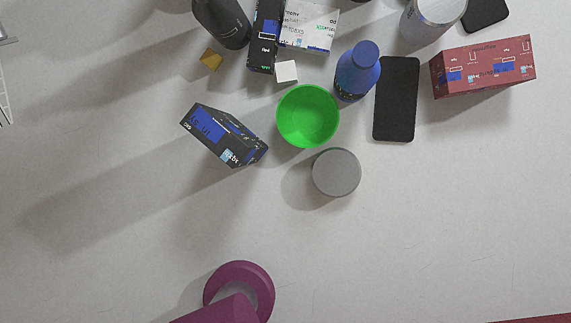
* **farther from viewpoint the can located at [429, 19] vs the phone located at [396, 99]:** phone
* **the surface at [467, 88] distance to camera (cm):** 57.2
* **the box located at [482, 66] distance from the phone located at [396, 99] (cm):** 13.5
* **the box located at [482, 66] depth value (cm):** 56.9
* **estimated depth of the surface at [400, 134] (cm):** 65.0
